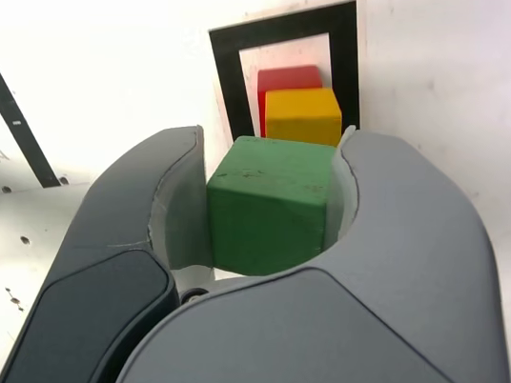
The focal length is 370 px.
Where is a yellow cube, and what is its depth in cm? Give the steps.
Pixel: (301, 114)
Edges: (265, 116), (340, 116)
Size in pixels = 340 - 265 = 75 px
True size ~ 4.0 cm
Distance from the camera = focal length * true size / size in pixels = 370 * 4.0 / 75 = 19.7 cm
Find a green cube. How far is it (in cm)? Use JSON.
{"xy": [267, 189], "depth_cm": 12.1}
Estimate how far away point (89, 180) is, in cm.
34.1
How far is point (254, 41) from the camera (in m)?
0.26
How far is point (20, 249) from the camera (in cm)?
40.7
